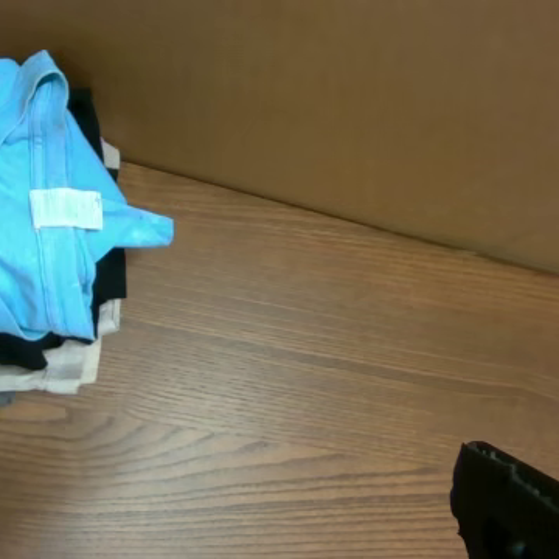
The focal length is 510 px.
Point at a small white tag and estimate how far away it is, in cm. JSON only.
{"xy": [64, 207], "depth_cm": 33.4}
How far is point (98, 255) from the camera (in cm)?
35.4
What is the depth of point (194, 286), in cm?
50.6
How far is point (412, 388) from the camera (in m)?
0.54
